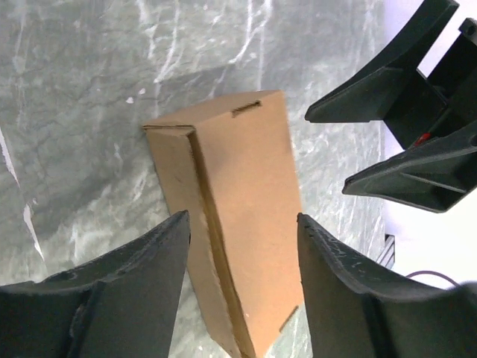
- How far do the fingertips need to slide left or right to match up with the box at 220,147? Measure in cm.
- left by 1.5 cm
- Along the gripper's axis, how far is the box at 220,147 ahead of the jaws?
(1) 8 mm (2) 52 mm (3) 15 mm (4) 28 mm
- 2
